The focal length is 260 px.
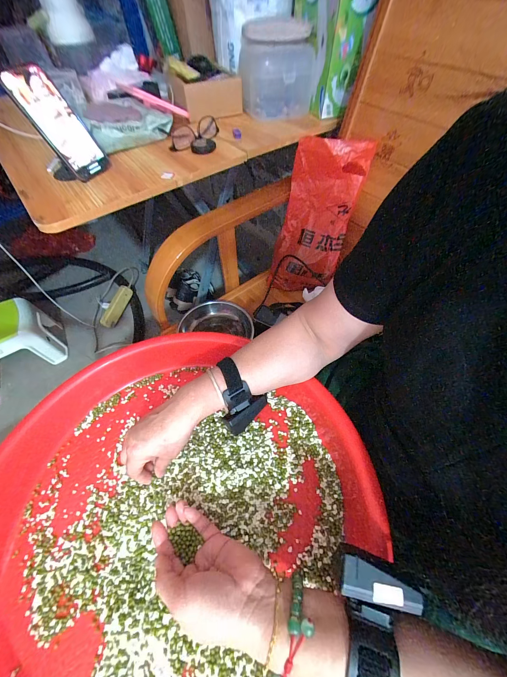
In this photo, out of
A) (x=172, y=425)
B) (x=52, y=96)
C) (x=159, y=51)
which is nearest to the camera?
(x=172, y=425)

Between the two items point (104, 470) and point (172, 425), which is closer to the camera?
point (172, 425)

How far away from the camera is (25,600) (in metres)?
0.318

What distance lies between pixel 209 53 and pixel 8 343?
121.6 cm

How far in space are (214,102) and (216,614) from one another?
948mm

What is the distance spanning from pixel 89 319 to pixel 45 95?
0.965 m

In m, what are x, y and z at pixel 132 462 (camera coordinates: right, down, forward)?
(-0.151, 0.156, 0.324)

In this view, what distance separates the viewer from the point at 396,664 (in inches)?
7.46

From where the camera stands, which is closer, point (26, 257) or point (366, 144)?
point (366, 144)

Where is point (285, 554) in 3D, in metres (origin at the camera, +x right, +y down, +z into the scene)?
(0.040, 0.269, 0.319)

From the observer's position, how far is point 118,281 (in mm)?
1287

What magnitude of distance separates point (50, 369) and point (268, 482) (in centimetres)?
104.7

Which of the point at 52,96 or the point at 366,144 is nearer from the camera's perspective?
the point at 52,96

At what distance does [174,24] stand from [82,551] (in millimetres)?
1274

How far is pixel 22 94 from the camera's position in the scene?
438 mm

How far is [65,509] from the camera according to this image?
0.373 m

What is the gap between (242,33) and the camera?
0.601 m

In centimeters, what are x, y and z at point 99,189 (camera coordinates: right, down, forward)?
(-28.6, -27.5, 49.5)

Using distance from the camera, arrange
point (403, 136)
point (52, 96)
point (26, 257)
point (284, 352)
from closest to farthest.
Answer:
1. point (284, 352)
2. point (52, 96)
3. point (403, 136)
4. point (26, 257)

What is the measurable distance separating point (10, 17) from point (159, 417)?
2134 millimetres

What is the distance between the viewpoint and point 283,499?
35.4 cm

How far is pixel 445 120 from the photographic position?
514 millimetres

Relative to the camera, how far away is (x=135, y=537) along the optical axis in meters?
0.340
